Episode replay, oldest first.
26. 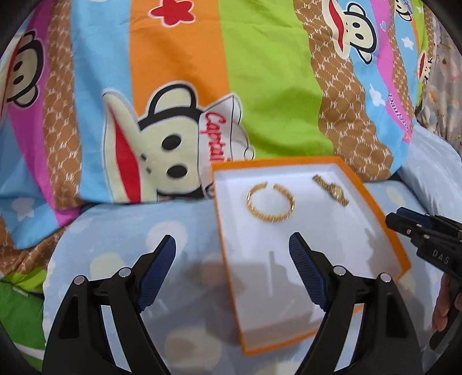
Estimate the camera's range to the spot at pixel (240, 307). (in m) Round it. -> About 0.13 meters.
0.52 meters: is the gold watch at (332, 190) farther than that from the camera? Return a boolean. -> False
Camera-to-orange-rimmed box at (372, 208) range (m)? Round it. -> About 0.18 meters.
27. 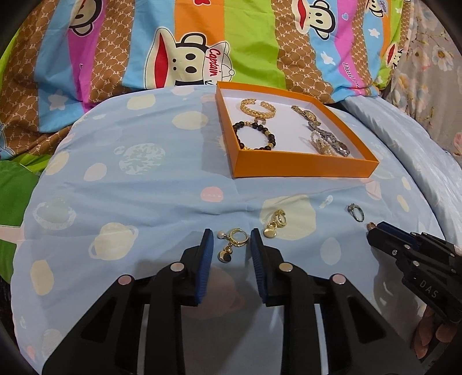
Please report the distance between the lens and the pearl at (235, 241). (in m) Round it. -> About 0.13 meters.
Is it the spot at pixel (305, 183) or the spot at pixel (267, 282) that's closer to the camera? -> The spot at pixel (267, 282).
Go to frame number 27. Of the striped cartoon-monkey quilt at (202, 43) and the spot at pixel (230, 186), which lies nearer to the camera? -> The spot at pixel (230, 186).
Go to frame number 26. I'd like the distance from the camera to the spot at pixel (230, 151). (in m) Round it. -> About 0.24 meters.
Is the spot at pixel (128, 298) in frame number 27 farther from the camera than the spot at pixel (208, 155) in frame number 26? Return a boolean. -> False
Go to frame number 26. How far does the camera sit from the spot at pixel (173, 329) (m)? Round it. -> About 0.11 meters.
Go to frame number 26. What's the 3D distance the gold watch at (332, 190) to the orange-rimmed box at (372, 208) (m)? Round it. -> About 0.07 meters.
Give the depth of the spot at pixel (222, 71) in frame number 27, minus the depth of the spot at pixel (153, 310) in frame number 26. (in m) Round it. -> 0.24 meters.
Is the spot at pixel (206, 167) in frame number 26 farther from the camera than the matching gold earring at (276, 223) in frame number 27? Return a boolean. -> True
